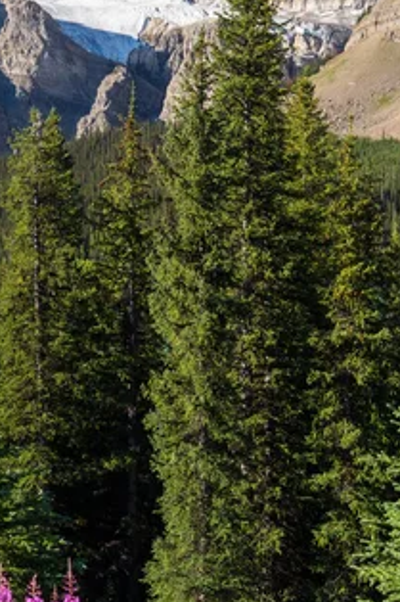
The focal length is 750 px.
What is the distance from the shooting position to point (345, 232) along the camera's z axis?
17.8m

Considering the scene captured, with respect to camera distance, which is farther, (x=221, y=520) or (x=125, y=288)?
(x=125, y=288)

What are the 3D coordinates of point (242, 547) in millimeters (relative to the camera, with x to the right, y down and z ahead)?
(936, 5500, 16676)

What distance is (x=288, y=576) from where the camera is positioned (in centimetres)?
1760

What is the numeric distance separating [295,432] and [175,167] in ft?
23.4

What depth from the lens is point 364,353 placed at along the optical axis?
1738 centimetres

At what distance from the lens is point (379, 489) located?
17146mm

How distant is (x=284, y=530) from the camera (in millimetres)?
17302

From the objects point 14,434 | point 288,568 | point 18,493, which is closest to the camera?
point 18,493

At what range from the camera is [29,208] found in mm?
23697

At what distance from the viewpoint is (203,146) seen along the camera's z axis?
1797cm

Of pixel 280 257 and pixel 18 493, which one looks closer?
pixel 18 493

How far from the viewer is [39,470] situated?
21581 mm

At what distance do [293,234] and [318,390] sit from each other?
3.76 meters

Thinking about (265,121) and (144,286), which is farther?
(144,286)

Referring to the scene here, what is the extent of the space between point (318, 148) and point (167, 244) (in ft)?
19.4

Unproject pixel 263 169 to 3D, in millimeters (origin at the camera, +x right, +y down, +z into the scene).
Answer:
(1489, -3121, 18250)

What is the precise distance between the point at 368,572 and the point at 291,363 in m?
6.51

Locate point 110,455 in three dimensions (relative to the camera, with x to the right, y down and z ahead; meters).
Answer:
(-2.96, 5.06, 24.33)

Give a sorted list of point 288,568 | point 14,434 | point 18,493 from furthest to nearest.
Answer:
point 14,434 > point 288,568 > point 18,493

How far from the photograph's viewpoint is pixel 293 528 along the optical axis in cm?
1782

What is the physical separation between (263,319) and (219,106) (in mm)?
5364

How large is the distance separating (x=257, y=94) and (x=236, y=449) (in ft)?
27.7
